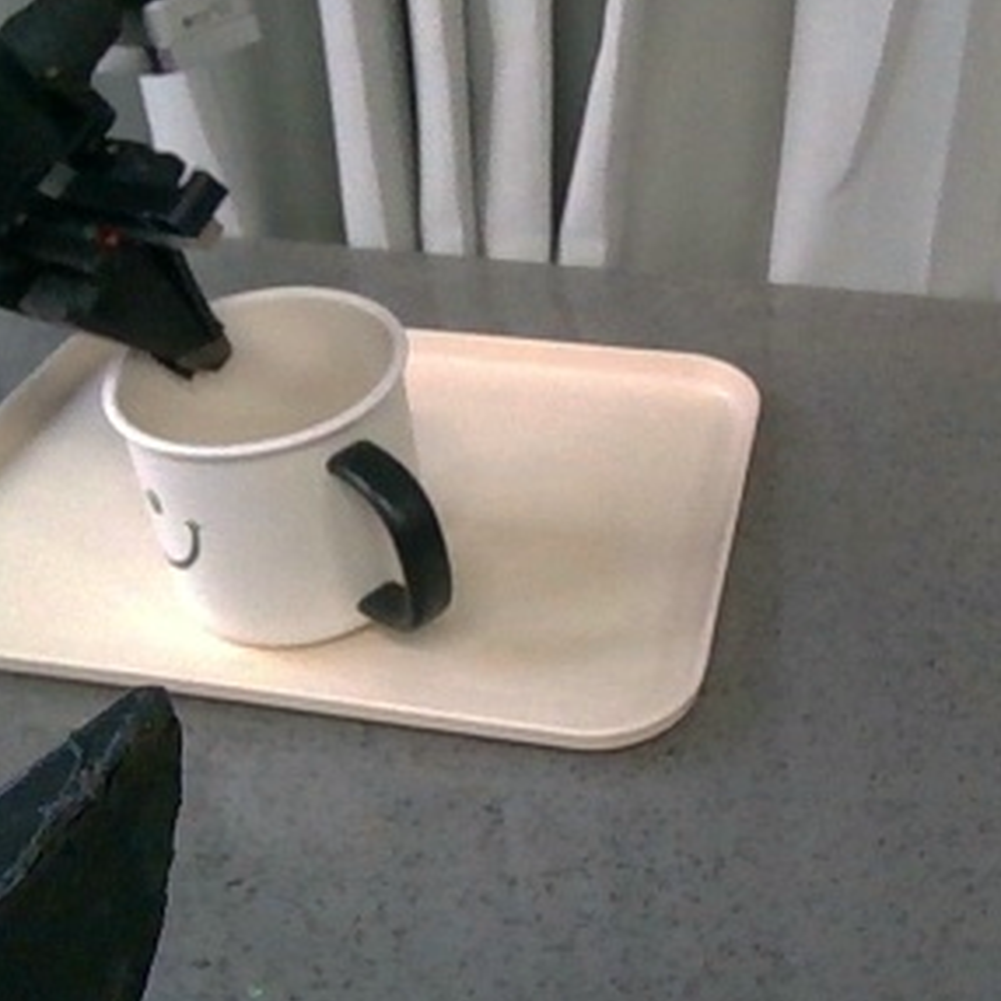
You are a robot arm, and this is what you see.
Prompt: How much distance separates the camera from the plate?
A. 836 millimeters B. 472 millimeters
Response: B

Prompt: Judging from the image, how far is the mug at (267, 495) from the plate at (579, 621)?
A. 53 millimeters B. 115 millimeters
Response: B

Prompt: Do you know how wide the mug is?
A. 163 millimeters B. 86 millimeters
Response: B

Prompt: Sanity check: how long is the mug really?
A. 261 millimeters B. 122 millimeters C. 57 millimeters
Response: B

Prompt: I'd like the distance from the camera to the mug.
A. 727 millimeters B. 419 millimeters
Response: B

